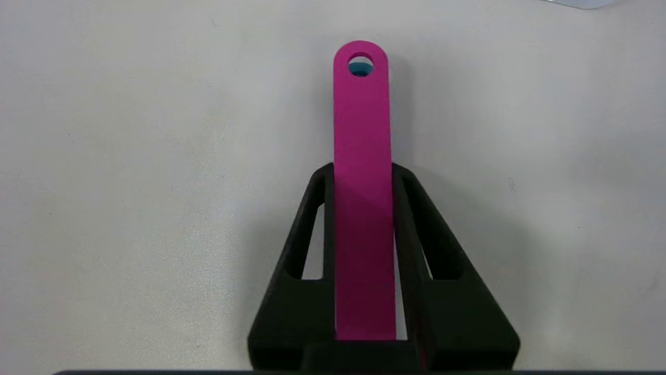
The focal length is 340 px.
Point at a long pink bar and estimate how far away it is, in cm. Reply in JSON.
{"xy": [361, 164], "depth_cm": 11.1}
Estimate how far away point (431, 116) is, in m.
0.129
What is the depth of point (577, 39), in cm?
13.2
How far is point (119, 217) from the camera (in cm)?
12.5
